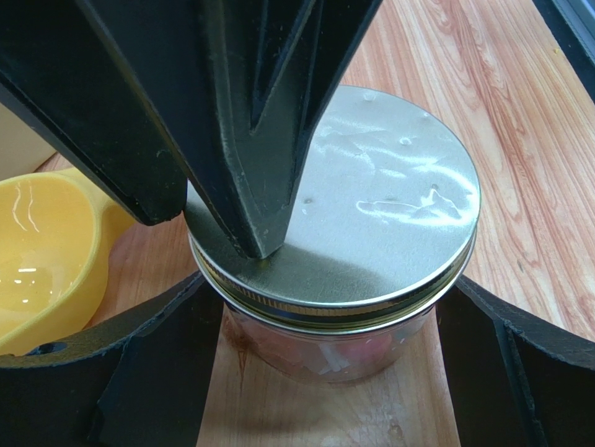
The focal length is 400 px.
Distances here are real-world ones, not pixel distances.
dist the spot at pixel column 379, row 77 to the spot at pixel column 201, row 354?
19.2 centimetres
Need depth of the spot at pixel column 543, row 165 from the camera.
20.0 centimetres
How far does the spot at pixel column 57, row 259 lie from the point of view of this shot?
15.5 centimetres
how far away is the spot at pixel column 584, row 30 from the camera in this shot
29.1 centimetres
